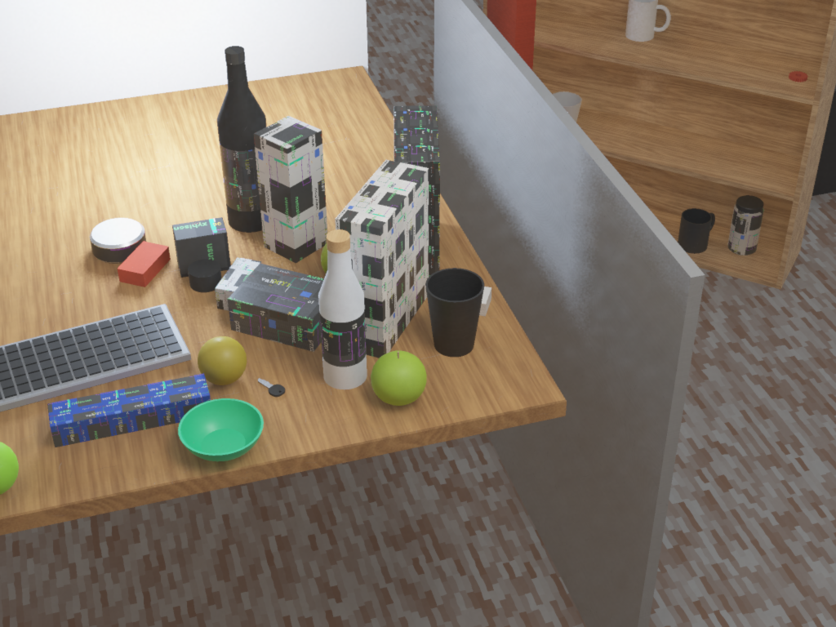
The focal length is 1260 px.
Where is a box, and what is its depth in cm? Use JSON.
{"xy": [291, 188], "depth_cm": 188.7}
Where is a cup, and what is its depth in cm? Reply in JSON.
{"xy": [454, 316], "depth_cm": 172.4}
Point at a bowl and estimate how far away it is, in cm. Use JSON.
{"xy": [220, 429], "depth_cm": 165.5}
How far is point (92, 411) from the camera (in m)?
1.633
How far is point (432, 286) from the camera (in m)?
1.762
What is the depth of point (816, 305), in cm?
307.1
